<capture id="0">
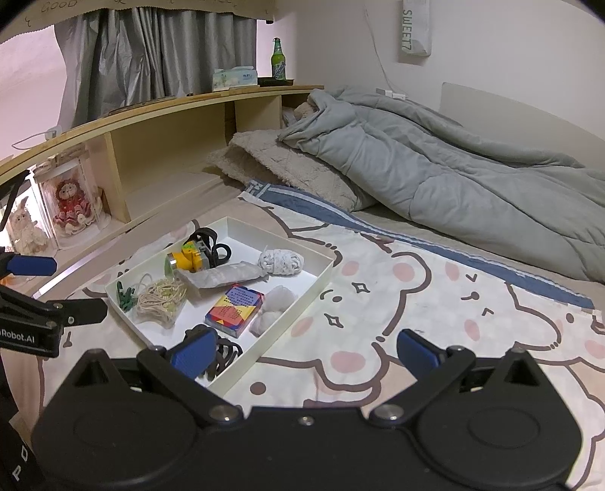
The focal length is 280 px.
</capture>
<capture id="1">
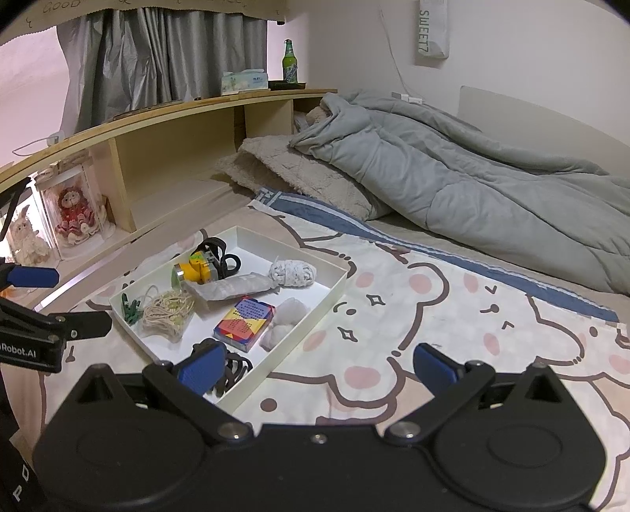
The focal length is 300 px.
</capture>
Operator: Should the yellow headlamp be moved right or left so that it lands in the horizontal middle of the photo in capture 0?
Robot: right
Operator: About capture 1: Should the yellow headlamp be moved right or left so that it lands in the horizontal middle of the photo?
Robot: right
